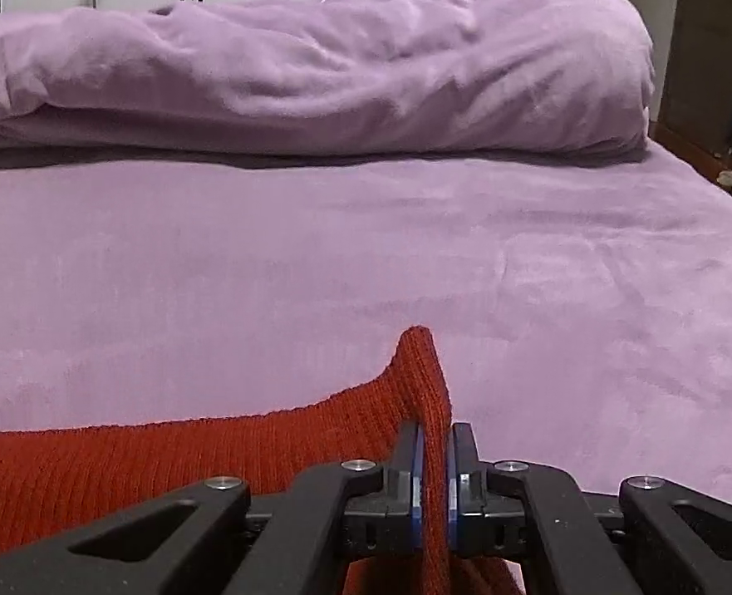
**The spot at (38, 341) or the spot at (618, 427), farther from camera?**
The spot at (38, 341) is further away.

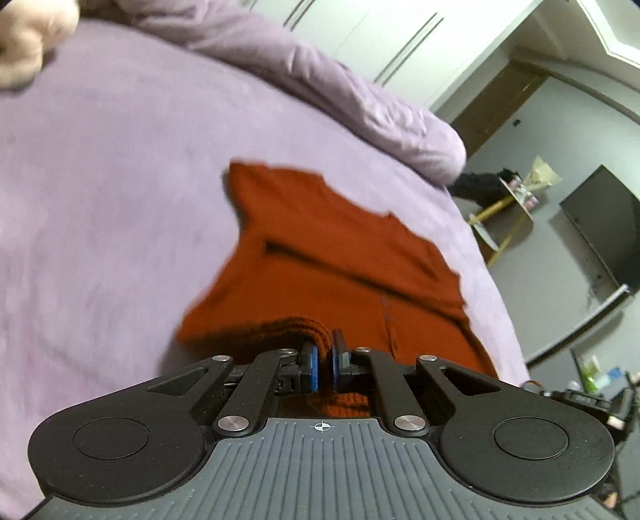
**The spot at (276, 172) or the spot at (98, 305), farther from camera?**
The spot at (276, 172) is further away.

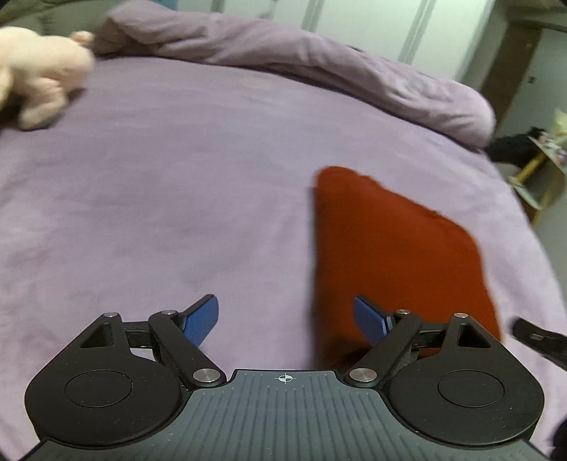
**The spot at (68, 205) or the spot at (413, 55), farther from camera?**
The spot at (413, 55) is further away.

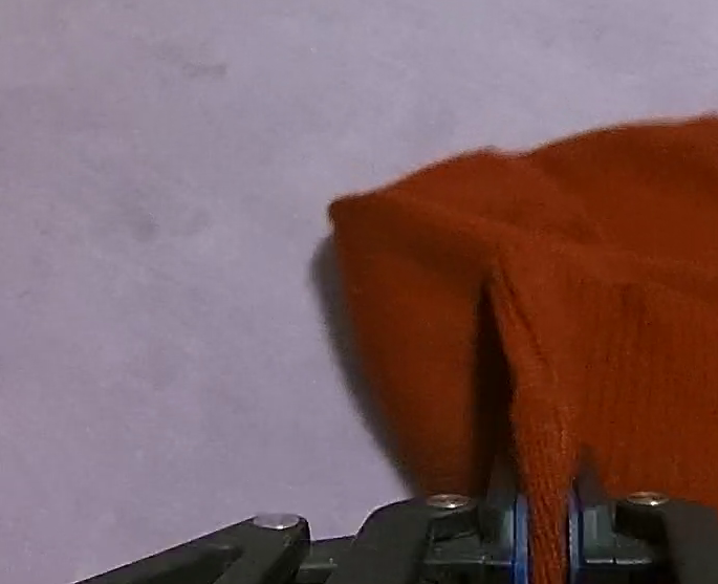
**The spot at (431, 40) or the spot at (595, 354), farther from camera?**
The spot at (431, 40) is further away.

